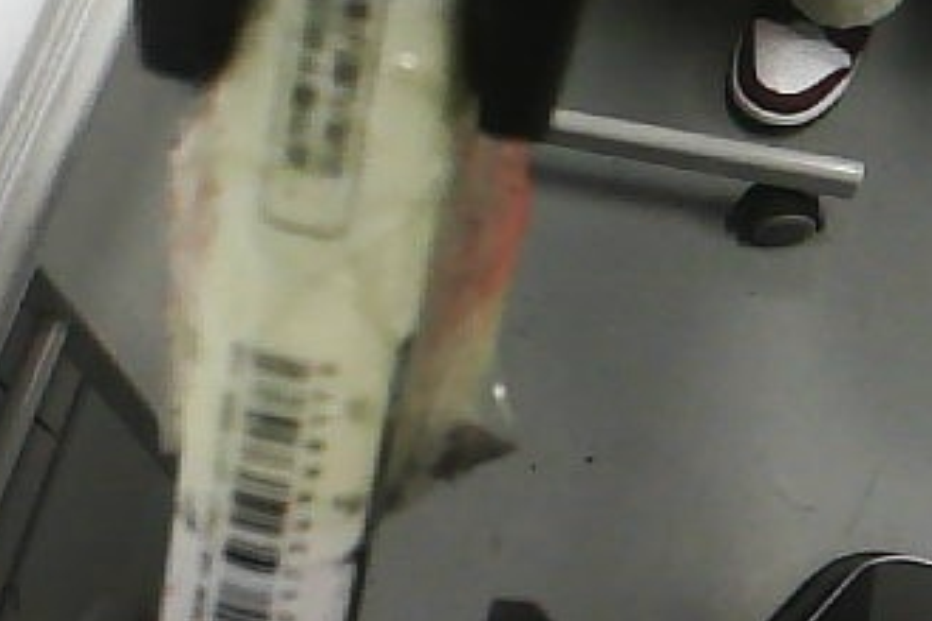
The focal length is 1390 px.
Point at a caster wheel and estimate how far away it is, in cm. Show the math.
Position in the image: (780, 208)
Opposite edges: (726, 216), (822, 216)
Span in the image = 822 - 726 = 96 px
Real span ≈ 7.6 cm
Depth = focal length * real span / span in the image = 1390 * 7.6 / 96 = 110.0 cm
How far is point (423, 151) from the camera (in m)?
0.09
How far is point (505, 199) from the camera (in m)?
0.10
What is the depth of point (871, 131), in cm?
119.8
